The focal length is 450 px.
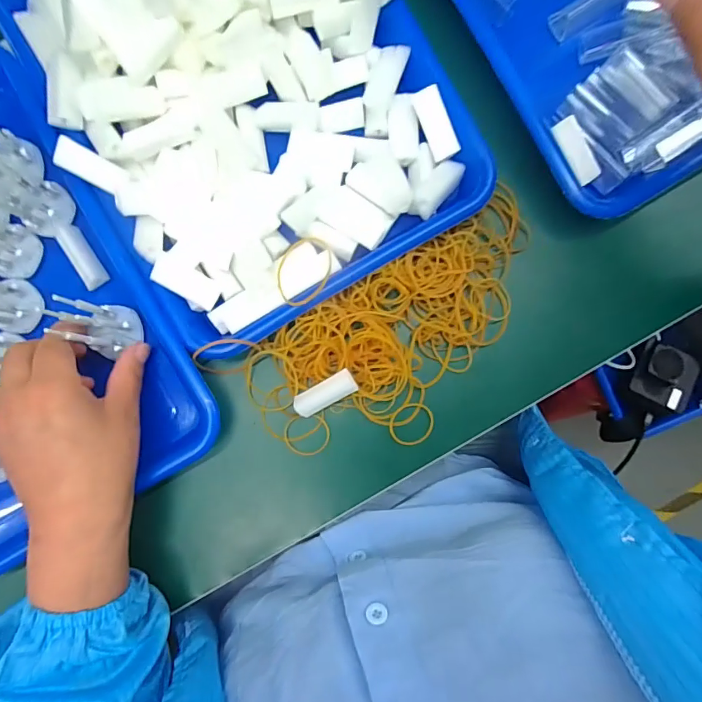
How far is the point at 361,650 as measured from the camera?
0.716 ft

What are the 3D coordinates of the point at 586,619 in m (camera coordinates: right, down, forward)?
(0.108, 0.125, 0.197)

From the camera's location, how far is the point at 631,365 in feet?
1.899

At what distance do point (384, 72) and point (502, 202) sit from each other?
0.403ft

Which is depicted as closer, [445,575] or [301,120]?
[445,575]

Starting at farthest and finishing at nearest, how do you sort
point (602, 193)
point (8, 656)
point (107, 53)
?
point (602, 193) → point (107, 53) → point (8, 656)

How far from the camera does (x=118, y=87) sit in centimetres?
31.2

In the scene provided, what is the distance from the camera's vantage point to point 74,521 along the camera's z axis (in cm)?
24.4

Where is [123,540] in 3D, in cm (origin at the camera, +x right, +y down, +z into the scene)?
(-14.5, 12.1, 26.2)

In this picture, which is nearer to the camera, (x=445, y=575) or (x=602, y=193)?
(x=445, y=575)

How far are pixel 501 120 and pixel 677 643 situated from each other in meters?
0.363

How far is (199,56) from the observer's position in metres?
0.322

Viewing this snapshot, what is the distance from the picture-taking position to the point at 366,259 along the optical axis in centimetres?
31.9

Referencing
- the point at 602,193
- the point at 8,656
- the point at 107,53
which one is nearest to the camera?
the point at 8,656

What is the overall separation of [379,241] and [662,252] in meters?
0.224

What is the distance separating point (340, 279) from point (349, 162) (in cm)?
8.9

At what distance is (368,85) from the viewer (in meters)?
0.340

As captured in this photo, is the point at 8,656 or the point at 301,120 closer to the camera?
the point at 8,656

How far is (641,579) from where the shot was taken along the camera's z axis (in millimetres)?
188

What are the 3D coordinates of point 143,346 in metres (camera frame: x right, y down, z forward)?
(-0.149, -0.001, 0.314)

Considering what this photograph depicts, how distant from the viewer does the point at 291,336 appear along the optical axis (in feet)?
1.040

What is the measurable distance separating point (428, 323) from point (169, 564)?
265mm

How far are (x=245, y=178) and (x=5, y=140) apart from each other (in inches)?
6.43
